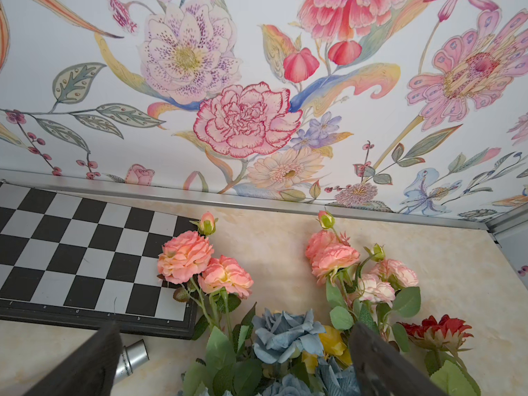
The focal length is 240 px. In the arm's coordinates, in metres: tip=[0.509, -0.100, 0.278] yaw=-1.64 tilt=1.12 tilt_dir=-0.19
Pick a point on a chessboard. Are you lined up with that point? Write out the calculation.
Chessboard: pixel (42, 256)
Spot straight below the gripper: (192, 368)
Error right in the picture ≈ -0.198 m
Error up in the picture ≈ 0.113 m
Picture right, in the arm's axes = (cos(yaw), sin(yaw)) = (cos(-1.64), sin(-1.64)) = (-0.069, -0.998)
Picture up, in the arm's axes = (-sin(yaw), cos(yaw)) = (0.998, -0.069)
Move = error right * picture right + error up * picture up = -0.198 * (-0.069, -0.998) + 0.113 * (0.998, -0.069) = (0.126, 0.190) m
New position = tip + move = (0.509, -0.100) + (0.126, 0.190) = (0.635, 0.090) m
Length of the move = sqrt(0.126^2 + 0.190^2) = 0.228 m
Lined up (within 0.02 m)? 0.228 >= 0.02, so no
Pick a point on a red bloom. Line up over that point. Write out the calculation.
Red bloom: pixel (433, 336)
Spot straight below the gripper: (192, 368)
Error right in the picture ≈ 0.350 m
Error up in the picture ≈ 0.039 m
Picture right, in the arm's axes = (cos(yaw), sin(yaw)) = (cos(-1.64), sin(-1.64)) = (-0.069, -0.998)
Picture up, in the arm's axes = (-sin(yaw), cos(yaw)) = (0.998, -0.069)
Move = error right * picture right + error up * picture up = 0.350 * (-0.069, -0.998) + 0.039 * (0.998, -0.069) = (0.015, -0.352) m
New position = tip + move = (0.509, -0.100) + (0.015, -0.352) = (0.524, -0.452) m
Length of the move = sqrt(0.015^2 + (-0.352)^2) = 0.352 m
Lined up to begin with (within 0.02 m)? 0.352 >= 0.02, so no
